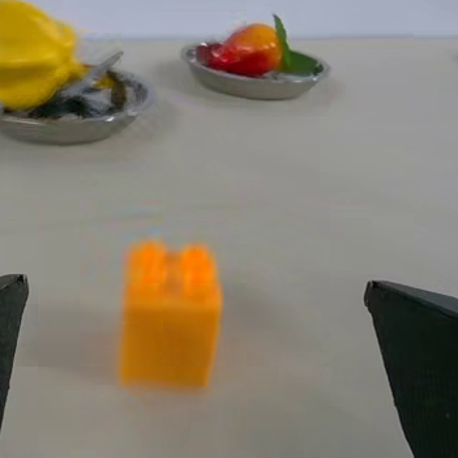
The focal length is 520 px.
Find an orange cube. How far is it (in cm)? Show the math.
Pixel: (170, 316)
Opposite edges: (165, 386), (177, 250)
Apparent span = sqrt((177 - 165)**2 + (386 - 250)**2) = 137 px
True span ~ 5.2 cm
Depth = focal length * true span / apparent span = 520 * 5.2 / 137 = 19.7 cm
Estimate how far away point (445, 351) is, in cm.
7.7
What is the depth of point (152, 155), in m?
0.371
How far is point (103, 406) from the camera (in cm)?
18.1
